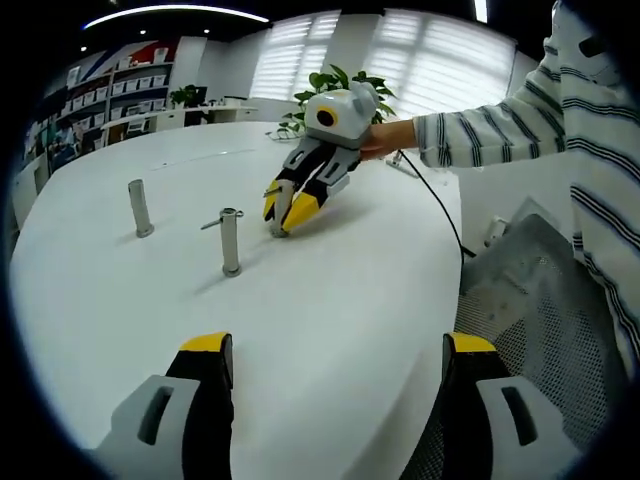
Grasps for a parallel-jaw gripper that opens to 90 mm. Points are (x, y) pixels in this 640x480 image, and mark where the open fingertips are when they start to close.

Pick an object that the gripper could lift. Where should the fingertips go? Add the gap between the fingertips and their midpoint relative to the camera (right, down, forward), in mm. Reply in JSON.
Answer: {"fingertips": [[191, 252], [255, 237]], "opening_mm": 60, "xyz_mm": [-92, 0, 160]}

